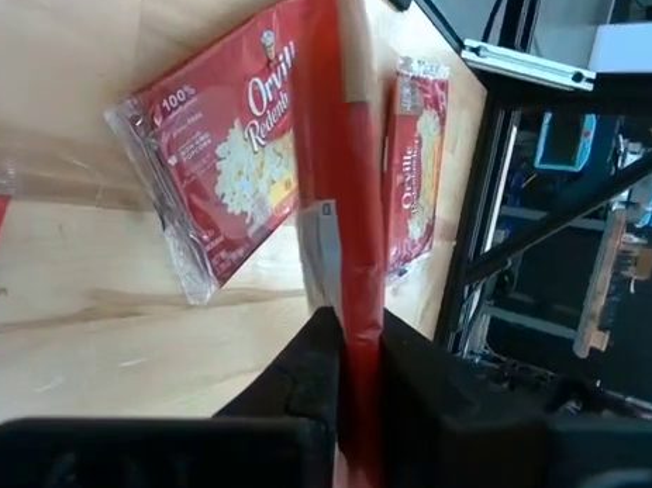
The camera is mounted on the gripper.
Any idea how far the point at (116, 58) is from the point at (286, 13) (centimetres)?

9.0 cm

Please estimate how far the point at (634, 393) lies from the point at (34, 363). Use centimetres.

456.6 cm

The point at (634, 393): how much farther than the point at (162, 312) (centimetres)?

355.0 cm

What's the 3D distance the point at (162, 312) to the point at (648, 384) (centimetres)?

451.3 cm

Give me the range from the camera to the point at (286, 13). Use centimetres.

21.8 cm

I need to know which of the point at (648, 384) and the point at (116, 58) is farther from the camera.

The point at (648, 384)

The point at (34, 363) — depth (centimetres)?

16.1 cm

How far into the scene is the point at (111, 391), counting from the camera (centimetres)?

19.2 cm

